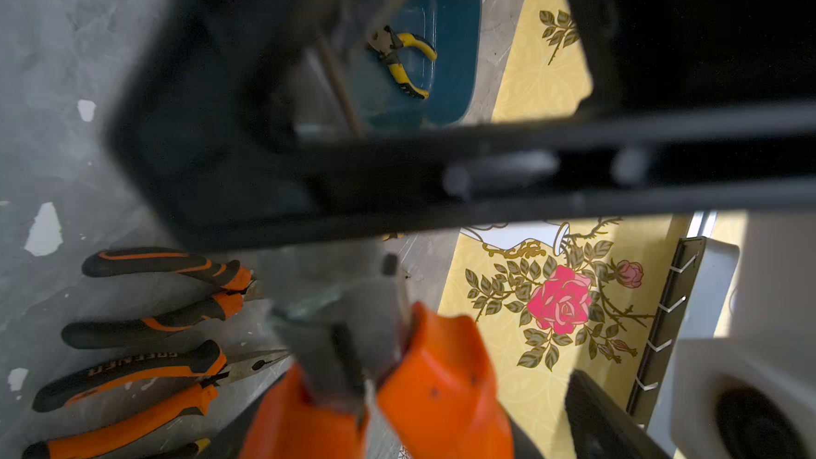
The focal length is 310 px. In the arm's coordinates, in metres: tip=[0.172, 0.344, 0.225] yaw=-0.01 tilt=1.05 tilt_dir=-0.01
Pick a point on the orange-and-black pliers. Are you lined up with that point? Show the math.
Orange-and-black pliers: pixel (149, 258)
Where the gripper would land if it went straight down: (127, 212)
Offset right in the image ≈ -0.001 m
Offset up in the image ≈ -0.030 m
Image right, in the arm's axes = (cos(yaw), sin(yaw)) = (cos(-0.01), sin(-0.01)) = (1.000, -0.010)
Image up, in the arm's axes = (-sin(yaw), cos(yaw)) = (0.010, 1.000)
Move = offset right · image right + offset up · image up = -0.001 · (1.000, -0.010) + (-0.030) · (0.010, 1.000) = (-0.001, -0.030) m
Target = tip + move = (0.172, 0.344) + (-0.001, -0.030) = (0.171, 0.314) m
Distance to move = √((-0.001)² + (-0.030)²) = 0.030 m
Lined up (within 0.02 m)? 0.030 ≥ 0.02, so no
